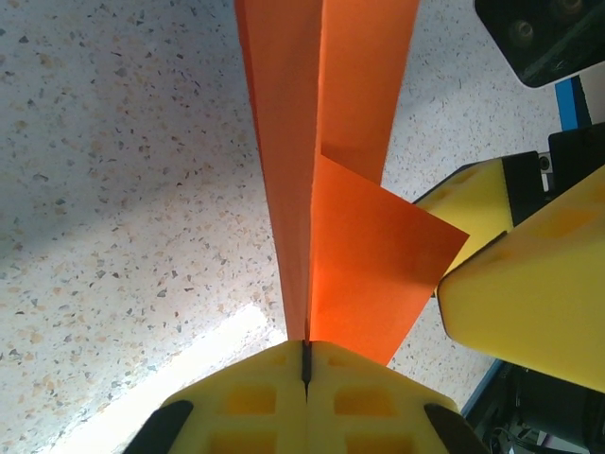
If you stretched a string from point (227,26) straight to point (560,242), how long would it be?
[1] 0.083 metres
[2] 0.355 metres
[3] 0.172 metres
3

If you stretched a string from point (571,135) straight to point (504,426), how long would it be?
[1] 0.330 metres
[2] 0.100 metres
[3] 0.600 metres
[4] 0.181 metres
1

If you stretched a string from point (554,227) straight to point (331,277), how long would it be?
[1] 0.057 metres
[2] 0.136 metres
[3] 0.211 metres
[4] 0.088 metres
1

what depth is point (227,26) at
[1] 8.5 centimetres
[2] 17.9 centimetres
2

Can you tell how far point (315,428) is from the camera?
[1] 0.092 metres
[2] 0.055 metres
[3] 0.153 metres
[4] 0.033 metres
2

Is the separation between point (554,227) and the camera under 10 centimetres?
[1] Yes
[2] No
1

